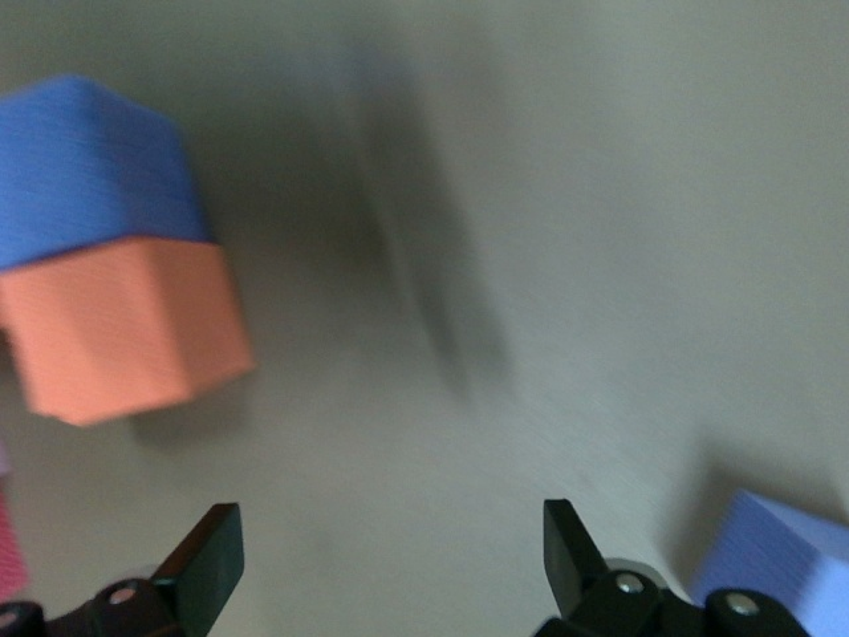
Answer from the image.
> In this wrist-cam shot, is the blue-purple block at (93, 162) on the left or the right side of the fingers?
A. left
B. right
A.
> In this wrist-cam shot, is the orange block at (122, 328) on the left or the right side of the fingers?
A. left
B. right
A.
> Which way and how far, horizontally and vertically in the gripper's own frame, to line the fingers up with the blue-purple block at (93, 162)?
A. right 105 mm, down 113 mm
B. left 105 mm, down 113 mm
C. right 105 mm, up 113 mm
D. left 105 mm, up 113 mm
D.
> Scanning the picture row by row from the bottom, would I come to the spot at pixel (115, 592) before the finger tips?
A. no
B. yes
B.
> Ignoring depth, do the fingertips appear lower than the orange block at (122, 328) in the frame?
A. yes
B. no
A.
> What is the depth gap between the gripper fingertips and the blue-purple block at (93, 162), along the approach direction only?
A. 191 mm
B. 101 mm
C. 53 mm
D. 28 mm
D.
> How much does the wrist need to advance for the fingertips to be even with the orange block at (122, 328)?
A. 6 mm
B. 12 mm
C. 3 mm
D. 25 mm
D.
